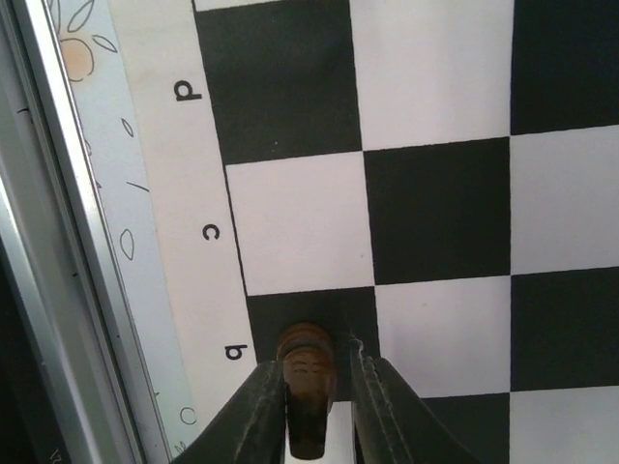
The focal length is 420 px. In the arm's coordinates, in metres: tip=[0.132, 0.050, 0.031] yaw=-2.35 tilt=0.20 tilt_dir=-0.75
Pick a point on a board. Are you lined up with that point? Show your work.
Board: pixel (426, 171)
Going straight down, the gripper lands at: (326, 383)
Gap right in the picture ≈ 0.026 m
Gap up in the picture ≈ 0.046 m
Picture right, in the arm's axes = (cos(yaw), sin(yaw)) = (cos(-2.35), sin(-2.35)) = (-0.703, -0.711)
Picture up, in the arm's axes = (-sin(yaw), cos(yaw)) = (0.711, -0.703)
Move = gap right · picture right + gap up · picture up = 0.026 · (-0.703, -0.711) + 0.046 · (0.711, -0.703) = (0.014, -0.051) m
Target = tip + move = (0.132, 0.050) + (0.014, -0.051) = (0.146, -0.001) m
Length of the move = √(0.014² + (-0.051)²) = 0.053 m
Lined up (within 0.02 m)? 0.053 ≥ 0.02, so no
